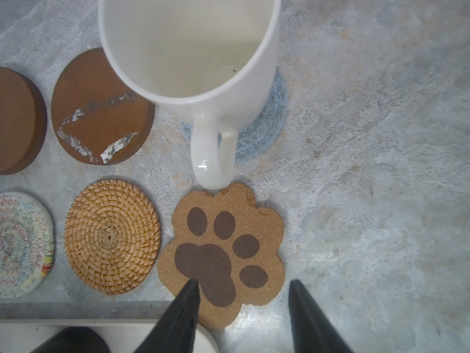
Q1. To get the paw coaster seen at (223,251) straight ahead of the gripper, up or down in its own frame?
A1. down

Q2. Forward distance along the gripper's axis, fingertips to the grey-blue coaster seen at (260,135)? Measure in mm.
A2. 114 mm

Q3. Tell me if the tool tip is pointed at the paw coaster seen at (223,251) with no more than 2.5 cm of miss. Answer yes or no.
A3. no

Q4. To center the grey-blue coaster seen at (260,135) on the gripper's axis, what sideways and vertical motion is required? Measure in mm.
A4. 18 mm right, 38 mm up

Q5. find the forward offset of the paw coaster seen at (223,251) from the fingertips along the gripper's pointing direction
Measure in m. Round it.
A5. 0.07 m

